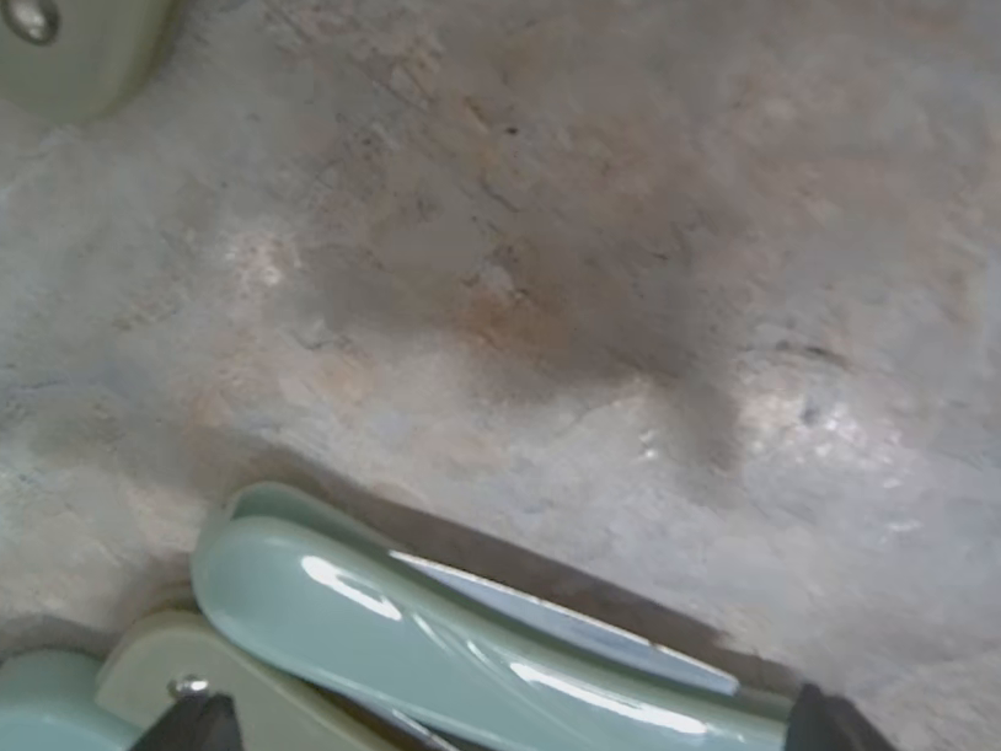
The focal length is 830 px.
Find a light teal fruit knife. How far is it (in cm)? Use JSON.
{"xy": [406, 633], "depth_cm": 10.7}
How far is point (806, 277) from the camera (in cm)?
9.5
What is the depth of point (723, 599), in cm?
11.5
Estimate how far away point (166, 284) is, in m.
0.10
